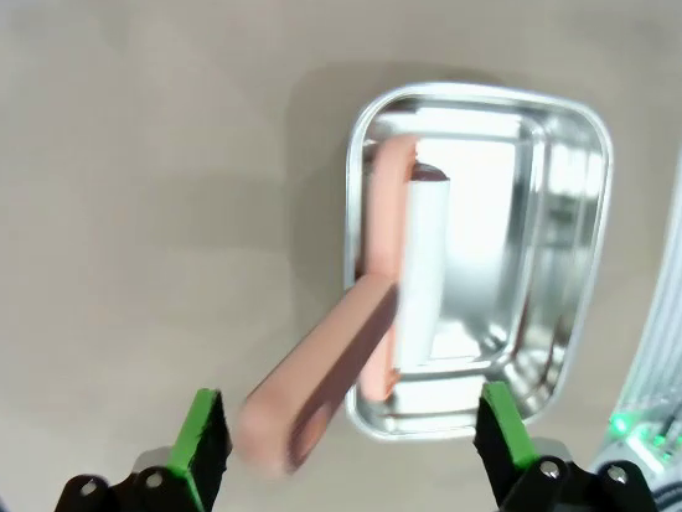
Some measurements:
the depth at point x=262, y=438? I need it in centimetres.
11.2

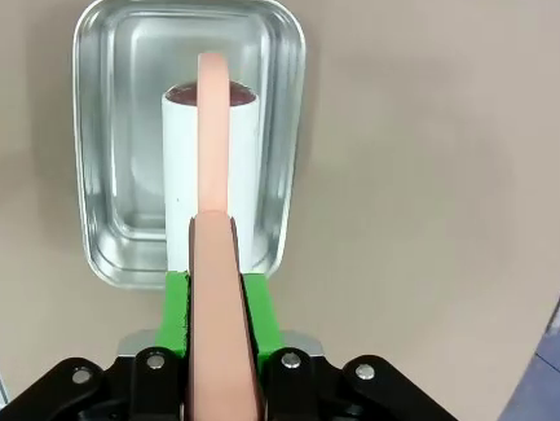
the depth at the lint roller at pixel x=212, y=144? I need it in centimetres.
15.6

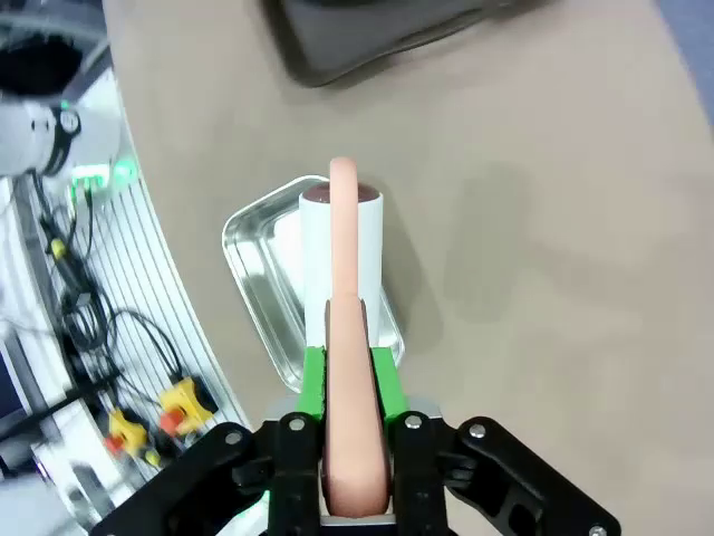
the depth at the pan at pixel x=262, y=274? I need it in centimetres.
40.2

